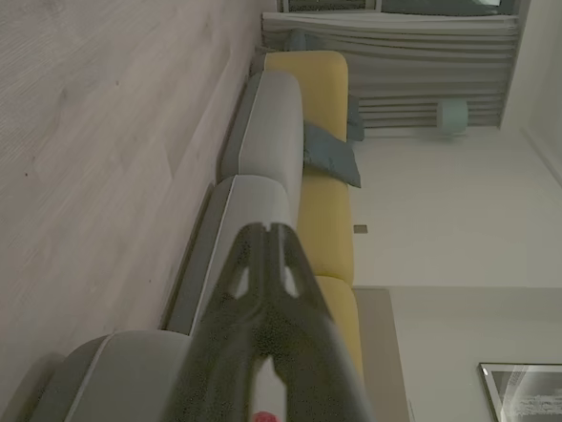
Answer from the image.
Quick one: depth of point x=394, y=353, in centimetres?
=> 268.4 cm.
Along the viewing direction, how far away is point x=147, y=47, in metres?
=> 1.344 m.
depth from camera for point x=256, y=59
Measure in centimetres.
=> 347.6 cm.
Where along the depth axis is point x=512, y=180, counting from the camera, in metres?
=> 3.923 m.
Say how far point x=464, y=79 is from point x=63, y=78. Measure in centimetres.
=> 414.7 cm.
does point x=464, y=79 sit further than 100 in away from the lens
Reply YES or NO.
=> YES.
